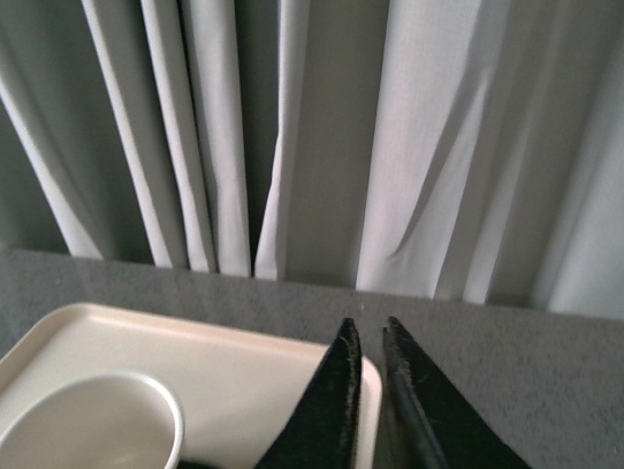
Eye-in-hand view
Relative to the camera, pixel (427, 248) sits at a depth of 39.8 cm.
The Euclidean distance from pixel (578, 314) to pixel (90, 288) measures 48.0 cm.
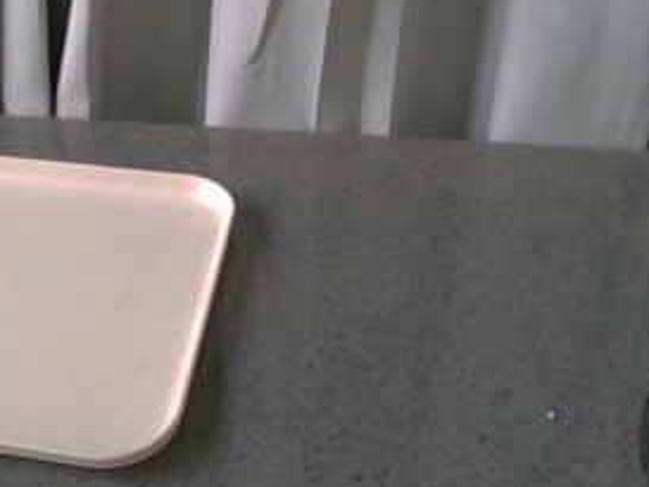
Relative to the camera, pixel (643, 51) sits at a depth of 59.2 cm.
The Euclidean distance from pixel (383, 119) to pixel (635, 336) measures 22.1 cm.
